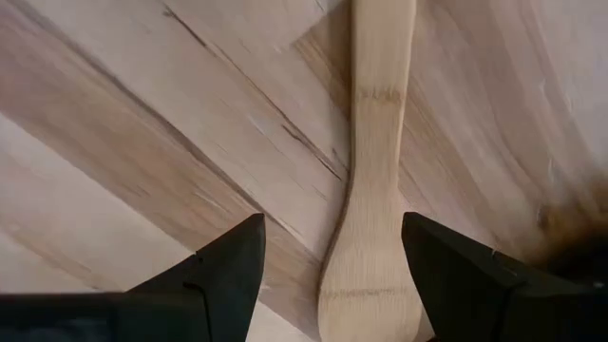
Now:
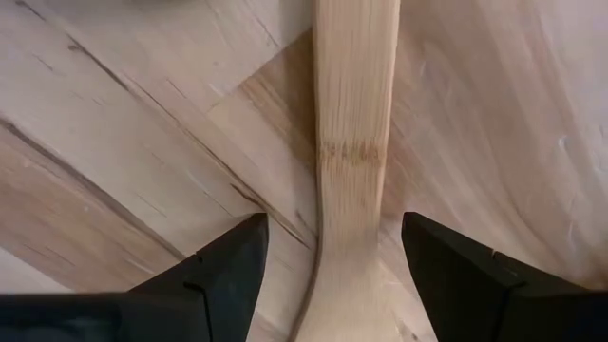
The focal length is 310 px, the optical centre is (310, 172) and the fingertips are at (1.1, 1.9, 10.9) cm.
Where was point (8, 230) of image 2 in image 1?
[102, 166]
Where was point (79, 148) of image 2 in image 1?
[165, 97]
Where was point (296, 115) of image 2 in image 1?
[336, 67]
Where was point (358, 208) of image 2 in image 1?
[383, 144]
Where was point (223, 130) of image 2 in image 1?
[278, 80]
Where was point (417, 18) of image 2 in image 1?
out of view
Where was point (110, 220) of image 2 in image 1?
[184, 158]
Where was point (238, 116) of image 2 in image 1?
[291, 68]
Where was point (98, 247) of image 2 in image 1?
[172, 181]
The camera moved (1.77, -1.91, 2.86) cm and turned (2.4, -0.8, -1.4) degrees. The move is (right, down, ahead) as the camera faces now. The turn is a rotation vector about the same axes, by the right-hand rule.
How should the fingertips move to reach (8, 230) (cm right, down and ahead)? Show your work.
Match in image 1: (102, 166)
Lens distortion: small
Without the rotation = (102, 166) rotated by (-2.4, 0.8, 1.4) degrees = (108, 174)
Disparity in x = 108 - 8 = 100 px
Pixels from centre = 108 - 310 = -202 px
Depth = (focal length * move right - pixels from centre * move ahead) / disparity = (310 * 1.77 - (-202) * 2.86) / 100 = (548.7 - (-577.72)) / 100 = 1126.42 / 100 = 11.3 cm
Right of the camera ~ -11.2 cm
Down from the camera ~ 2.2 cm
From the fingertips = (right, down, depth) - fingertips = (-11.2, 2.2, 11.3) - (1.1, 1.9, 10.9) = (-12.3, 0.3, 0.4) cm
Would closing now pinch that exact spot? no
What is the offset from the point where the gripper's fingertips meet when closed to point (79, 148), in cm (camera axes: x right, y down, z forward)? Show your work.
Match in image 1: (165, 97)
Lens distortion: small
Without the rotation = (165, 97) rotated by (-2.4, 0.8, 1.4) degrees = (173, 108)
Disparity in x = 173 - 79 = 94 px
Pixels from centre = 173 - 310 = -137 px
Depth = (focal length * move right - pixels from centre * move ahead) / disparity = (310 * 1.77 - (-137) * 2.86) / 94 = (548.7 - (-391.82)) / 94 = 940.52 / 94 = 10.0 cm
Right of the camera ~ -7.6 cm
Down from the camera ~ -0.8 cm
From the fingertips = (right, down, depth) - fingertips = (-7.6, -0.8, 10.0) - (1.1, 1.9, 10.9) = (-8.7, -2.7, -0.9) cm
Would closing now pinch that exact spot? no
